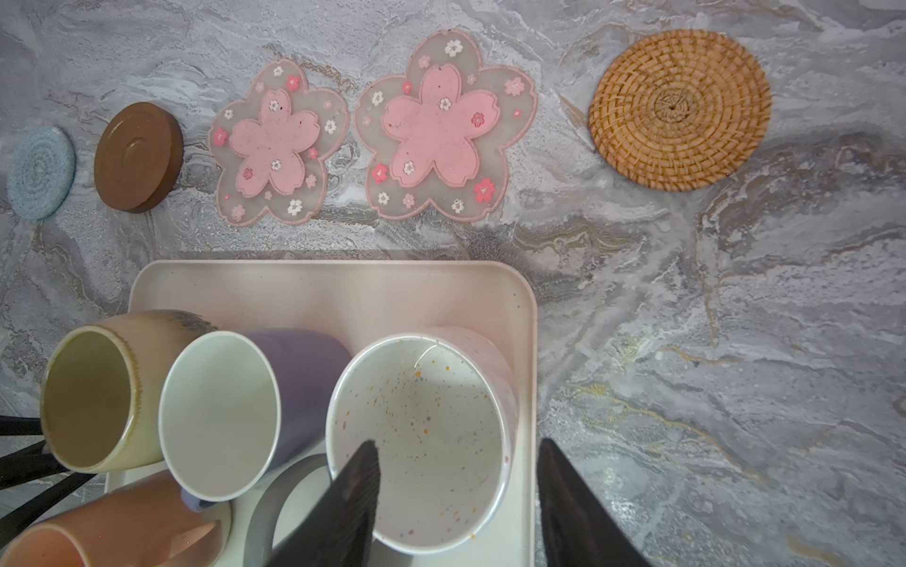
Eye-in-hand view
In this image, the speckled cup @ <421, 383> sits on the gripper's left.
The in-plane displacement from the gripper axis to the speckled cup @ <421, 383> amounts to 22 millimeters left and 84 millimeters down.
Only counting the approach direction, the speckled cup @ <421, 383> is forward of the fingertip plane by 116 millimeters.
